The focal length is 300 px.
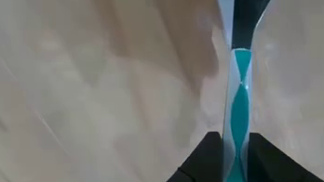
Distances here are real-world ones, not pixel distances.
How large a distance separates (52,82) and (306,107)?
0.12m

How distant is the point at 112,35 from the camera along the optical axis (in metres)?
0.12

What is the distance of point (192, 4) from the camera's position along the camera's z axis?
0.11 metres

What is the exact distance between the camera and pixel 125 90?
0.13 meters

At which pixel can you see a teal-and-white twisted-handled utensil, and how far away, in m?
(237,139), 0.088 m

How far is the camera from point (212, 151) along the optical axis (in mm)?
83

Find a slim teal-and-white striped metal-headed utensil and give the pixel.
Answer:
[239, 102]

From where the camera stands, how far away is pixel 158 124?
0.14 metres

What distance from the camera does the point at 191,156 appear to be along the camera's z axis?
0.267 ft

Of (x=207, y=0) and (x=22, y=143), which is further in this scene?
(x=22, y=143)

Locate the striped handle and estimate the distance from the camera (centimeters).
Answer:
(235, 168), 8.8 centimeters

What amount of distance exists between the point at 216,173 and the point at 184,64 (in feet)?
0.21

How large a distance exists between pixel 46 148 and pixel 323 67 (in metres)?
0.13

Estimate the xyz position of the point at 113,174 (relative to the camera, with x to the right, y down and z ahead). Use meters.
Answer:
(-0.023, 0.041, 0.153)

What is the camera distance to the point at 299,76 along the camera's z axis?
0.439ft

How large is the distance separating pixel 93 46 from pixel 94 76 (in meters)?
0.01

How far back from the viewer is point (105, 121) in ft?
0.45

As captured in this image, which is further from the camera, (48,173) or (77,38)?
(48,173)

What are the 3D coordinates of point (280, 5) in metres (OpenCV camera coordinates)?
(0.048, -0.035, 0.117)
